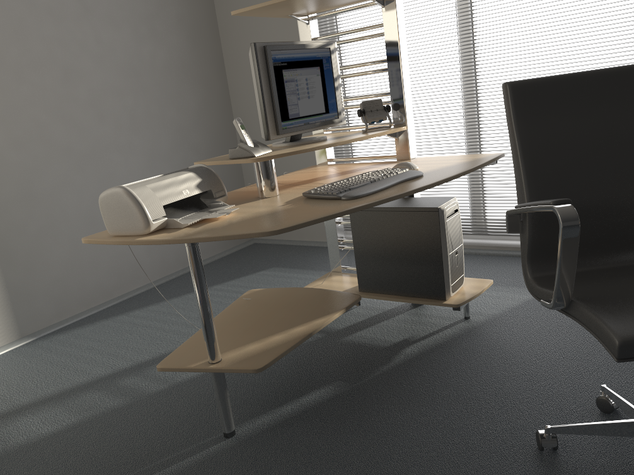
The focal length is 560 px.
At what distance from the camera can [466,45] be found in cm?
333

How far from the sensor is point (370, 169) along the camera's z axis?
249 cm

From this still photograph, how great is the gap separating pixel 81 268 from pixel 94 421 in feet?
4.61

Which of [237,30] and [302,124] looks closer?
[302,124]

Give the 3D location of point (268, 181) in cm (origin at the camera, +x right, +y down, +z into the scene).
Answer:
(-18, -21, 211)

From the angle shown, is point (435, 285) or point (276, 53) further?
point (435, 285)

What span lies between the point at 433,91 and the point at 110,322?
2.35 meters

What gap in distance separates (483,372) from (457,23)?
85.4 inches

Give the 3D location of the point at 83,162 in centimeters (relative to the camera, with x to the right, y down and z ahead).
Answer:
(-138, -44, 330)

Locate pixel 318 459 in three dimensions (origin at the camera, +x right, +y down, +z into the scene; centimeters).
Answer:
(0, 69, 173)

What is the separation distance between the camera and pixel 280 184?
2402mm

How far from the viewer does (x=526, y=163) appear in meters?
1.55

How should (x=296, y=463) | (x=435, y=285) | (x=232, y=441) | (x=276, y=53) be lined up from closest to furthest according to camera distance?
(x=296, y=463) → (x=232, y=441) → (x=276, y=53) → (x=435, y=285)

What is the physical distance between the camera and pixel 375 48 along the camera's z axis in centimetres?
368

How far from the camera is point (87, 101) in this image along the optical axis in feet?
10.8

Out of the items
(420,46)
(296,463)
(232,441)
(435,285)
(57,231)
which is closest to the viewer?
(296,463)

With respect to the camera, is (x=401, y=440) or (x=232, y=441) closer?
(x=401, y=440)

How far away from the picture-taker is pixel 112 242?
175cm

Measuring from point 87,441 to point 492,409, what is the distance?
1421 millimetres

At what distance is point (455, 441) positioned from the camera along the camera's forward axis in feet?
5.65

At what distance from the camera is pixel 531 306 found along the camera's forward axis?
8.56ft

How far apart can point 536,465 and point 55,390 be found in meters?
1.95

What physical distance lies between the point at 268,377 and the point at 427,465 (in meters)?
0.84
